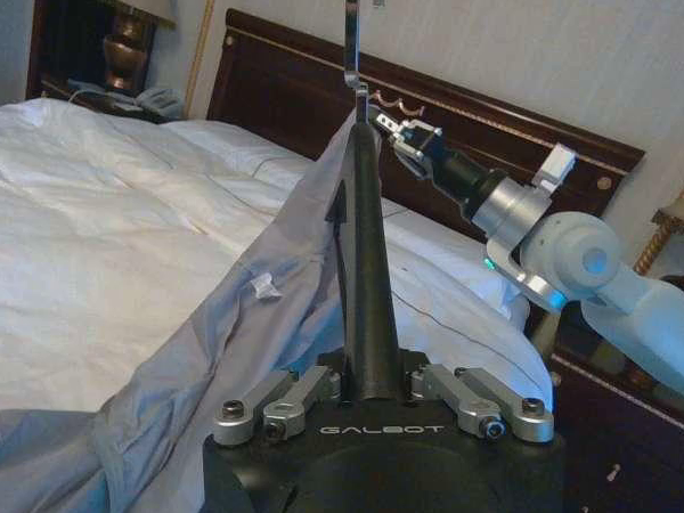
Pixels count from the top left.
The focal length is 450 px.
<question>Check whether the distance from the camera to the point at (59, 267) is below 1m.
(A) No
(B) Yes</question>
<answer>(B)</answer>
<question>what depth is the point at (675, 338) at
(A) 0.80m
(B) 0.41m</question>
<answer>(B)</answer>
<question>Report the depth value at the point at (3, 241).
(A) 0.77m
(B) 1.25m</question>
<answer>(A)</answer>
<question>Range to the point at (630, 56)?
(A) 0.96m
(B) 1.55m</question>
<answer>(B)</answer>
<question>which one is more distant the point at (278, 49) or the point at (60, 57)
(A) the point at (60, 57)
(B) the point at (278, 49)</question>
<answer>(A)</answer>
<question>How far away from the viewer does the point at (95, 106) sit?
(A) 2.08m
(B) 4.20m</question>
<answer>(A)</answer>
